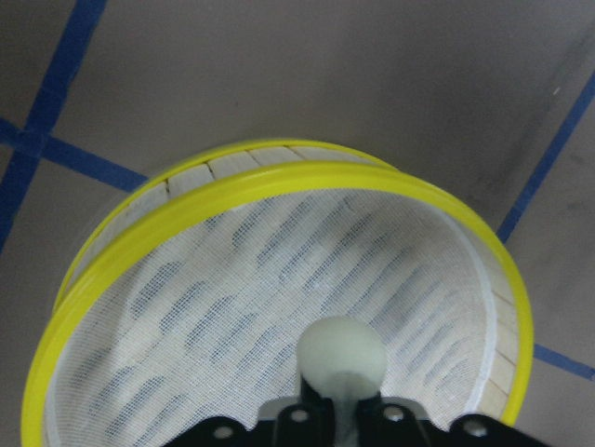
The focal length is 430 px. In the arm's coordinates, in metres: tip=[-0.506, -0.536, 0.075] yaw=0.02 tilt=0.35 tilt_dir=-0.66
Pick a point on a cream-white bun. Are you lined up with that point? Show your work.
Cream-white bun: pixel (342, 352)
Going straight down, the gripper lands at: (295, 310)
Gap right in the picture ~ -0.003 m
Gap up in the picture ~ 0.022 m (as if seen from straight overhead; perspective puts the point's pixel below the landing spot)
Picture right, in the arm's axes = (cos(yaw), sin(yaw)) = (cos(0.02), sin(0.02)) = (1.000, 0.020)
Picture up, in the arm's axes = (-sin(yaw), cos(yaw)) = (-0.020, 1.000)
Move = gap right * picture right + gap up * picture up = -0.003 * (1.000, 0.020) + 0.022 * (-0.020, 1.000) = (-0.003, 0.022) m
Target = tip + move = (-0.506, -0.536) + (-0.003, 0.022) = (-0.509, -0.514) m
Distance to move = sqrt((-0.003)**2 + 0.022**2) = 0.022 m
Lined up (within 0.02 m)? 0.022 >= 0.02, so no
